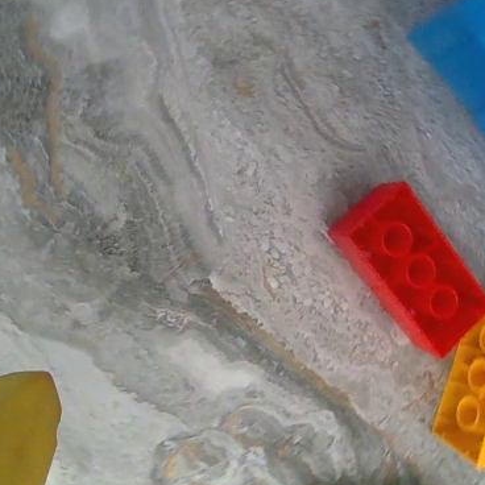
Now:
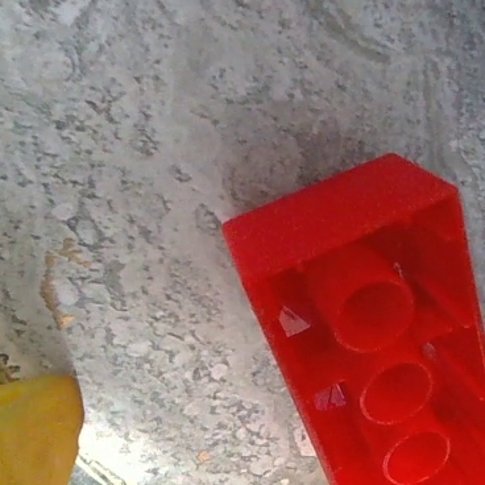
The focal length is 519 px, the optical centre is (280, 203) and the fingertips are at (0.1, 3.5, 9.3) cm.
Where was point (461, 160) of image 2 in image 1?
[412, 179]
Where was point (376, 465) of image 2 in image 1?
[427, 311]
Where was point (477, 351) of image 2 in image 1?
[452, 253]
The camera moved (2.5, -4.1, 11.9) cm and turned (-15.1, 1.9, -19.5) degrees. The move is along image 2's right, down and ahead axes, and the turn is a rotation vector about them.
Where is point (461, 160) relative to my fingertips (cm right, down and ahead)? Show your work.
Same point in image 1: (412, 179)
Lens distortion: small
Corrected for the turn = (412, 179) rotated by (15.1, -1.9, 19.5) degrees = (422, 86)
Disparity in y = 86 − 160 = -74 px
Pixels from centre = 86 − 203 = -117 px
Depth = (focal length × move down − pixels from centre × move ahead) / disparity = (519 × (-4.1) − (-117) × 11.9) / (-74) = (-2127.9 − (-1392.3)) / (-74) = -735.6 / (-74) = 9.9 cm
Right of the camera = (x − centre x) × depth / focal length = (461 − 280) × 9.9 / 519 = 3.5 cm
Down from the camera = (y − centre y) × depth / focal length = (160 − 203) × 9.9 / 519 = -0.8 cm
Offset = (right, down, depth) − fingertips = (3.5, -0.8, 9.9) − (0.1, 3.5, 9.3) = (3.4, -4.3, 0.6) cm
If I closed now, would that point be between the fingertips? no
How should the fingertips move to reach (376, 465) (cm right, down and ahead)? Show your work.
Same point in image 1: (427, 311)
Lens distortion: small
Corrected for the turn = (427, 311) rotated by (15.1, -1.9, 19.5) degrees = (385, 213)
Disparity in y = 213 − 465 = -252 px
Pixels from centre = 213 − 203 = 10 px
Depth = (focal length × move down − pixels from centre × move ahead) / disparity = (519 × (-4.1) − 10 × 11.9) / (-252) = (-2127.9 − 119) / (-252) = -2246.9 / (-252) = 8.9 cm
Right of the camera = (x − centre x) × depth / focal length = (376 − 280) × 8.9 / 519 = 1.6 cm
Down from the camera = (y − centre y) × depth / focal length = (465 − 203) × 8.9 / 519 = 4.5 cm
Offset = (right, down, depth) − fingertips = (1.6, 4.5, 8.9) − (0.1, 3.5, 9.3) = (1.5, 1.0, -0.4) cm
If I closed now, would that point be between the fingertips? yes
